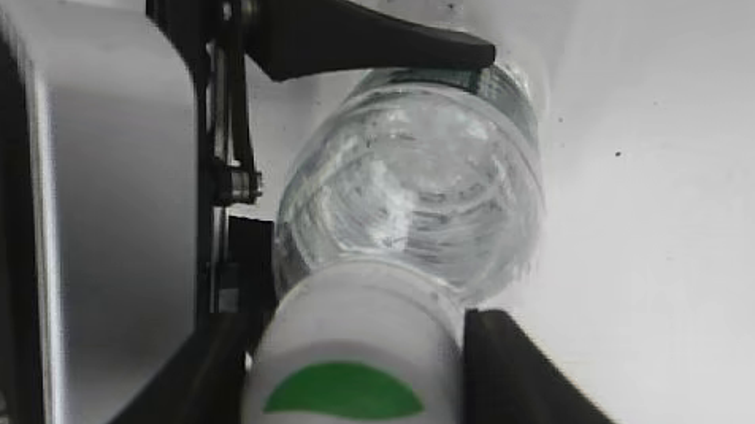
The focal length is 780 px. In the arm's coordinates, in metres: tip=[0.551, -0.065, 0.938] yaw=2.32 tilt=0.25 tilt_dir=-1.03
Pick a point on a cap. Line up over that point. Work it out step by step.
Cap: at (351, 405)
Where the gripper would land: (358, 370)
Gap right in the picture ≈ 0.003 m
Gap up in the picture ≈ 0.006 m (as if seen from straight overhead; perspective puts the point's pixel below the landing spot)
Picture right, in the arm's axes = (cos(yaw), sin(yaw)) = (cos(2.32), sin(2.32)) = (-0.681, 0.732)
Picture up, in the arm's axes = (-sin(yaw), cos(yaw)) = (-0.732, -0.681)
Move = gap right × picture right + gap up × picture up = 0.003 × (-0.681, 0.732) + 0.006 × (-0.732, -0.681) = (-0.006, -0.002) m
Target = tip + move = (0.551, -0.065) + (-0.006, -0.002) = (0.545, -0.067) m
Distance to move = √((-0.006)² + (-0.002)²) = 0.006 m
Lined up to begin with (within 0.02 m)? 0.006 < 0.02, so yes
